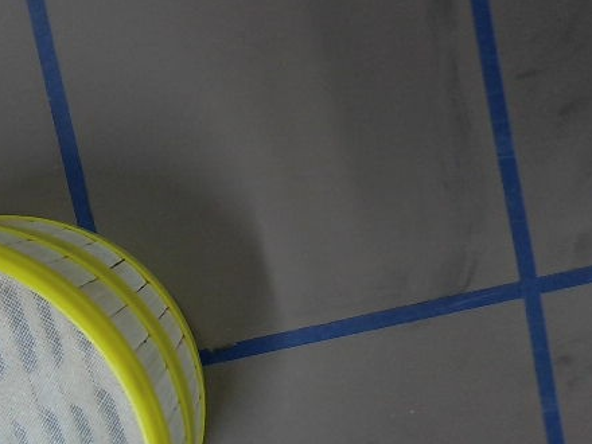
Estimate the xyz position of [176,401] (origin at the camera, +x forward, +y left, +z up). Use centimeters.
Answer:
(25.4, 5.0, -7.5)

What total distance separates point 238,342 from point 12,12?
0.213 metres

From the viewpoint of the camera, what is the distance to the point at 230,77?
0.331 metres

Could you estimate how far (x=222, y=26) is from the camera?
12.96 inches

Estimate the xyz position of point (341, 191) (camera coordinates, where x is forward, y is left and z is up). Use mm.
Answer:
(340, -24, 16)

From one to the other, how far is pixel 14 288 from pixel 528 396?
0.277 metres

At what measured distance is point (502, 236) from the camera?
0.347 m

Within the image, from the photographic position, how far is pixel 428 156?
342 millimetres

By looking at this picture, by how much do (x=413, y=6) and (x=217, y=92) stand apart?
4.42 inches

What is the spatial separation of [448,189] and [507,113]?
50 millimetres

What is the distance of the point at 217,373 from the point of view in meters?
0.341

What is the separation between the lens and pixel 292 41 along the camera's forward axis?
0.332m

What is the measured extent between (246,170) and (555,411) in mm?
219

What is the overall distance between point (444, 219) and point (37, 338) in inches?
8.51

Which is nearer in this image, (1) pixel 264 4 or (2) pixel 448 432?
(1) pixel 264 4

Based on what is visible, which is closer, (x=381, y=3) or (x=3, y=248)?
(x=3, y=248)

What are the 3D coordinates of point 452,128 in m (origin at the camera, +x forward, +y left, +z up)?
(0.341, -0.083, 0.050)

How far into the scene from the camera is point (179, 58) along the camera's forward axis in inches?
12.94

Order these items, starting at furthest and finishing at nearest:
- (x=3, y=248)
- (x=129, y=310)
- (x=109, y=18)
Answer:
(x=109, y=18) > (x=129, y=310) > (x=3, y=248)

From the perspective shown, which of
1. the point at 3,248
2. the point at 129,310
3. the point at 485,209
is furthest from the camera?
the point at 485,209

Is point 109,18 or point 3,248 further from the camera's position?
point 109,18

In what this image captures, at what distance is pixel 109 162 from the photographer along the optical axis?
0.330 m

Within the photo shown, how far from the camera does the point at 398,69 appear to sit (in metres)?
0.337
